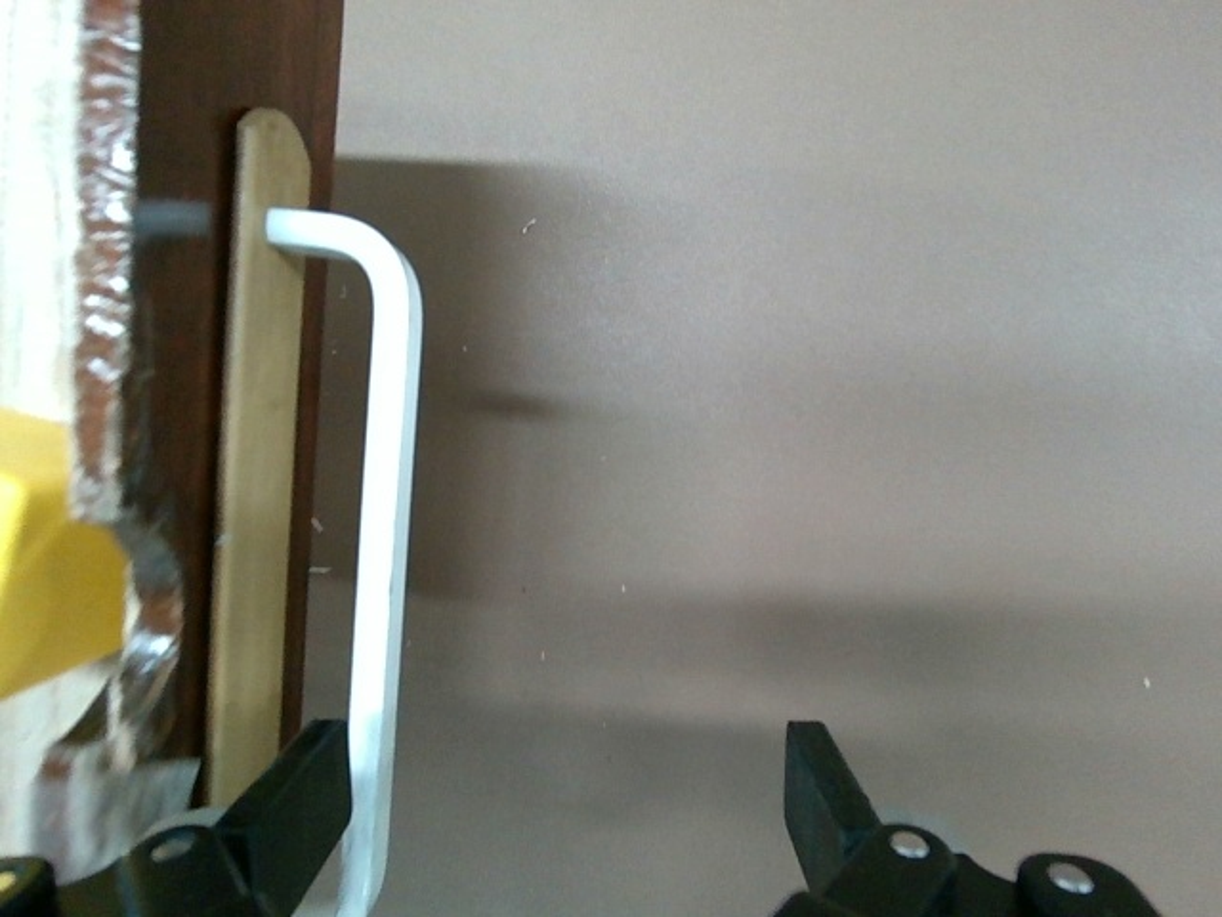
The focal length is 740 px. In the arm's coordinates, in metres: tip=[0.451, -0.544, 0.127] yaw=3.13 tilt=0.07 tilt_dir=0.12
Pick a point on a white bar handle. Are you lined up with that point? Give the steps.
White bar handle: pixel (298, 230)
Spot straight below the gripper: (617, 585)
Gap right in the image ≈ -0.050 m
Gap up in the image ≈ 0.111 m
Image right, in the arm's axes = (cos(yaw), sin(yaw)) = (cos(3.13), sin(3.13)) = (-1.000, 0.012)
Image up, in the arm's axes = (-sin(yaw), cos(yaw)) = (-0.012, -1.000)
Move = gap right × image right + gap up × image up = -0.050 × (-1.000, 0.012) + 0.111 × (-0.012, -1.000) = (0.049, -0.112) m
Goal = tip + move = (0.451, -0.544) + (0.049, -0.112) = (0.500, -0.656) m
Length of the move = √(0.049² + (-0.112)²) = 0.122 m
Lined up (within 0.02 m)? 0.122 ≥ 0.02, so no
